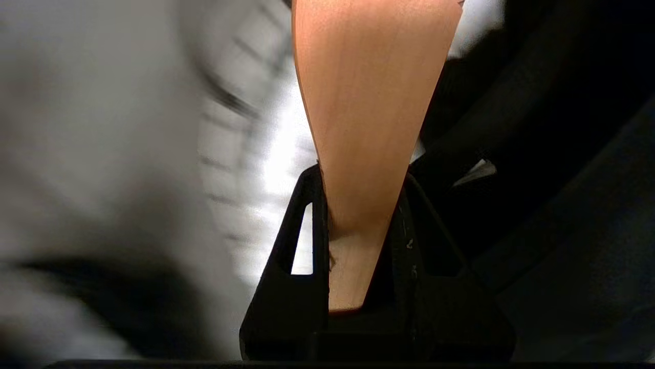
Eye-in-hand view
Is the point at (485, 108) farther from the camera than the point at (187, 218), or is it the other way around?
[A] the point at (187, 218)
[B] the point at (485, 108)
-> A
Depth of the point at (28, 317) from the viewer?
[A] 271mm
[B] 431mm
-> B
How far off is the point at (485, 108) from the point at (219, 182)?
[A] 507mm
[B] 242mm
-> B
